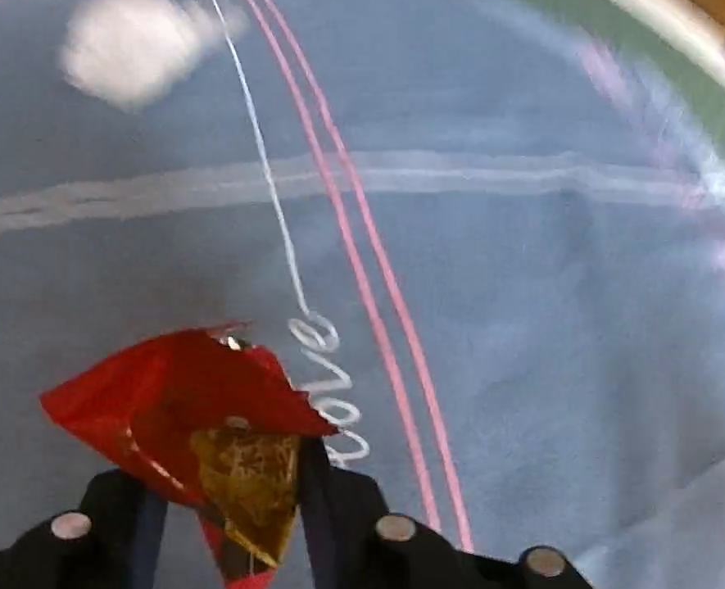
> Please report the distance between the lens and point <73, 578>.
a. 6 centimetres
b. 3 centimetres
a. 6 centimetres
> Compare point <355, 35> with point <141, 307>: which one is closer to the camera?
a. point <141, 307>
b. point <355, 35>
a. point <141, 307>
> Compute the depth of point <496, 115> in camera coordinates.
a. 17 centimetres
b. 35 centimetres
b. 35 centimetres
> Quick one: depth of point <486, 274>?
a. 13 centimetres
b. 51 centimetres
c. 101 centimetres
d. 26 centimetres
d. 26 centimetres
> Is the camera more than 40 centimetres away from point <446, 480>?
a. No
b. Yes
a. No
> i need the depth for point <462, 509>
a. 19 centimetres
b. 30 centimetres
a. 19 centimetres
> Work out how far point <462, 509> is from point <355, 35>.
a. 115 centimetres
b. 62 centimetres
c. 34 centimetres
c. 34 centimetres
